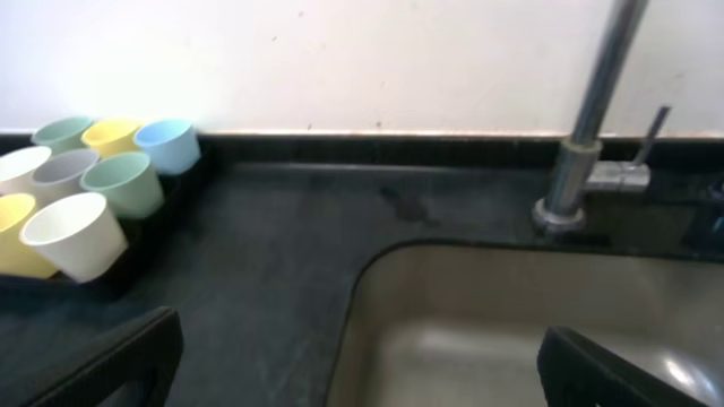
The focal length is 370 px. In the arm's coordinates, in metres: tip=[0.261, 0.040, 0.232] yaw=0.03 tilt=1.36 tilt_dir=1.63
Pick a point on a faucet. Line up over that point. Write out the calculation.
Faucet: at (594, 113)
Where the gripper would land: below the image
Offset right in the image ≈ 0.200 m
Offset up in the image ≈ 0.270 m
Image right, in the arm's axes = (cos(yaw), sin(yaw)) = (cos(0.03), sin(0.03)) = (1.000, 0.030)
Image up, in the arm's axes = (-sin(yaw), cos(yaw)) = (-0.030, 1.000)
Move = offset right × image right + offset up × image up = 0.200 × (1.000, 0.030) + 0.270 × (-0.030, 1.000) = (0.192, 0.276) m
New position = tip + move = (0.261, 0.040) + (0.192, 0.276) = (0.453, 0.316) m
Distance to move = √(0.192² + 0.276²) = 0.336 m
Already lined up (within 0.02 m)? 0.336 ≥ 0.02, so no
